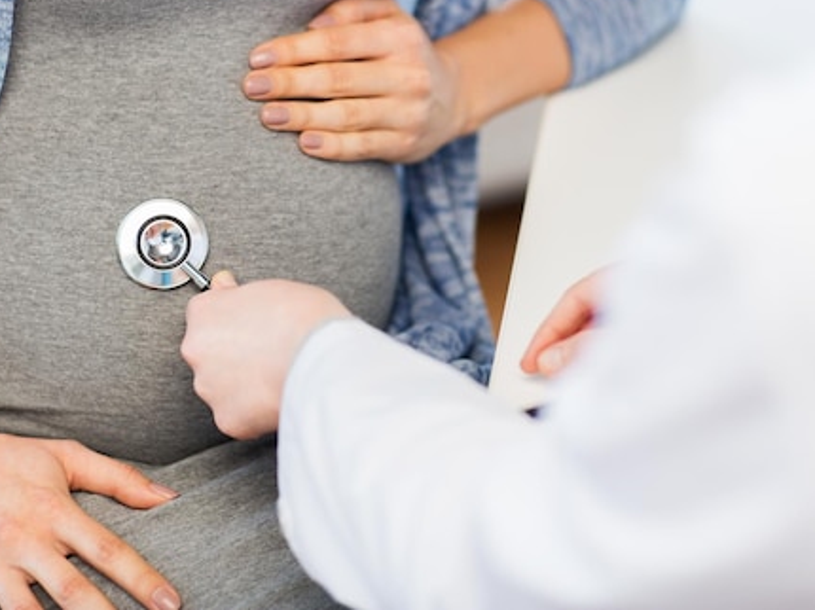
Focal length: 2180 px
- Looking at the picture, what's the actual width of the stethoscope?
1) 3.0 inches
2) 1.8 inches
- 2
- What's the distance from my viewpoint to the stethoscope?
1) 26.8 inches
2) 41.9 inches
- 2
